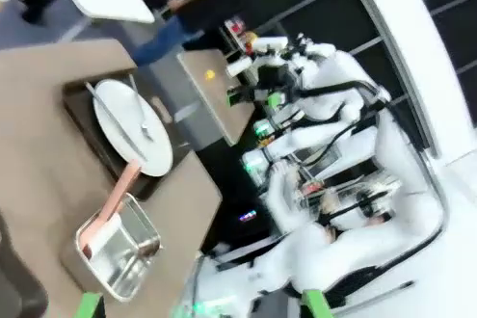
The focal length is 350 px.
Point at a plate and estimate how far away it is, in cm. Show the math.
Position in the image: (117, 95)
Endpoints: (99, 83), (166, 172)
Span in the image = sqrt((166 - 99)^2 + (172 - 83)^2) = 111 px
True span: about 25.6 cm
Distance = focal length * true span / span in the image = 350 * 25.6 / 111 = 80.7 cm
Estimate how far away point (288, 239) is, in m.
0.971
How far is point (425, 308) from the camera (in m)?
2.580
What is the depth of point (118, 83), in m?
0.805
